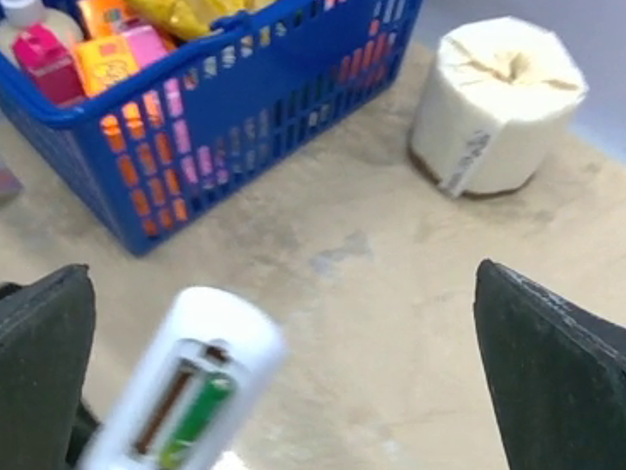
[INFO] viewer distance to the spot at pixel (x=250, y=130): 546 mm
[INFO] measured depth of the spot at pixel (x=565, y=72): 532 mm
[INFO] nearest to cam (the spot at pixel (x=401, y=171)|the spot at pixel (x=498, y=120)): the spot at pixel (x=498, y=120)
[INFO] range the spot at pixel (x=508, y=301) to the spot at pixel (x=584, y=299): 461 mm
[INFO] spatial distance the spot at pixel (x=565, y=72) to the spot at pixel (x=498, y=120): 74 mm
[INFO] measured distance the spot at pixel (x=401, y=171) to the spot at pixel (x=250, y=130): 156 mm
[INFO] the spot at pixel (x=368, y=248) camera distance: 575 mm
